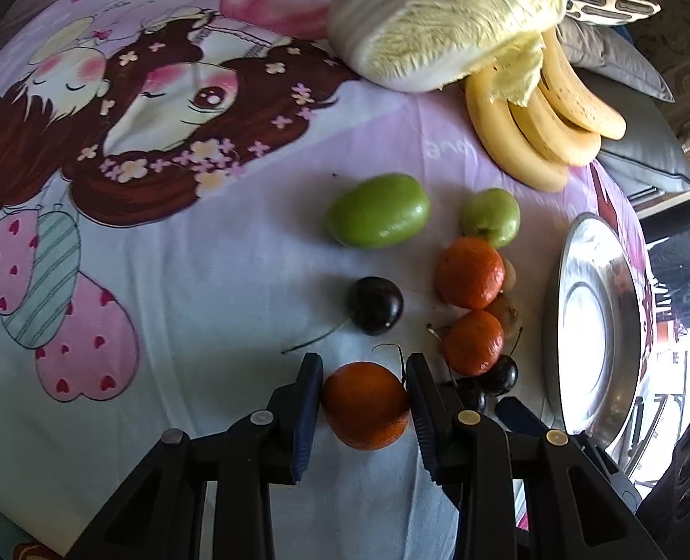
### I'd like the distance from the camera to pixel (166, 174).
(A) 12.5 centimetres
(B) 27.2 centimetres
A

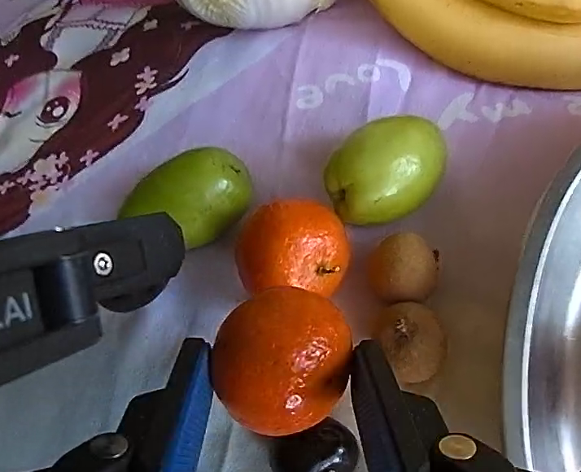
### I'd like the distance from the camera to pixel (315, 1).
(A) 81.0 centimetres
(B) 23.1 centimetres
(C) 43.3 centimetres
B

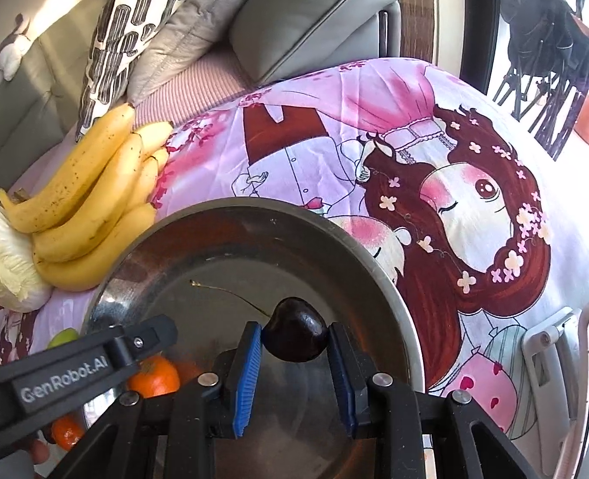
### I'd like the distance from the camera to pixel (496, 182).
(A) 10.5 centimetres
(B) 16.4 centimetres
B

